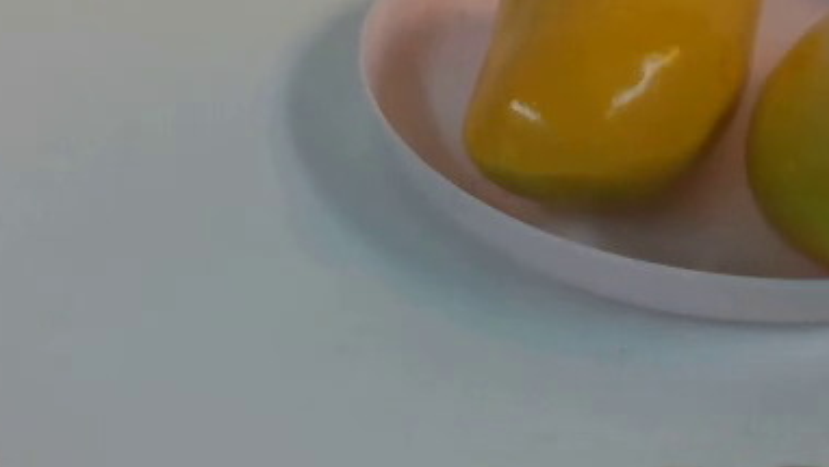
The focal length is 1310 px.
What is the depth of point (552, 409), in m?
0.291
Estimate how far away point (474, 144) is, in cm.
31.5
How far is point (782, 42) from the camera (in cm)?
39.1
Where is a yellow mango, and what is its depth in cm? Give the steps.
Position in the image: (619, 57)
Edges: (496, 5), (747, 75)
Size in pixels = sqrt((747 - 496)^2 + (75 - 5)^2) = 261 px
Actual size ≈ 6.3 cm
Distance from the camera = focal length * actual size / size in pixels = 1310 * 6.3 / 261 = 31.6 cm
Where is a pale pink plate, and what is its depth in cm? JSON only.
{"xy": [702, 255], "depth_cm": 32.2}
